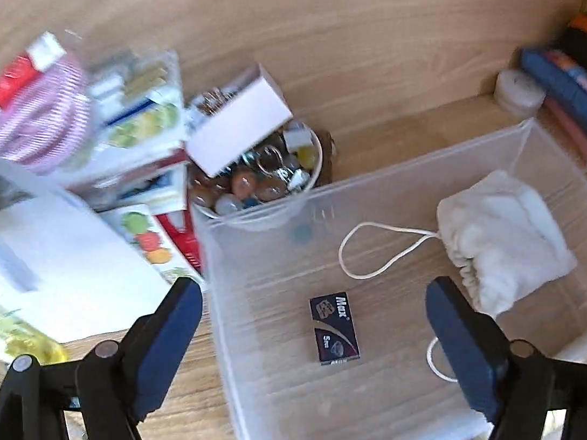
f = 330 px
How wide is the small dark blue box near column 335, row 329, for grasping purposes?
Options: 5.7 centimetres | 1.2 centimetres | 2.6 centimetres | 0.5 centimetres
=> 2.6 centimetres
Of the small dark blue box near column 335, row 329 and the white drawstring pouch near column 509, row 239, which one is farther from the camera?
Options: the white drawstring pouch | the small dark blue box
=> the small dark blue box
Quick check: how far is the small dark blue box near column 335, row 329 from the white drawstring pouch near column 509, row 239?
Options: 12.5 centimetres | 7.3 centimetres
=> 12.5 centimetres
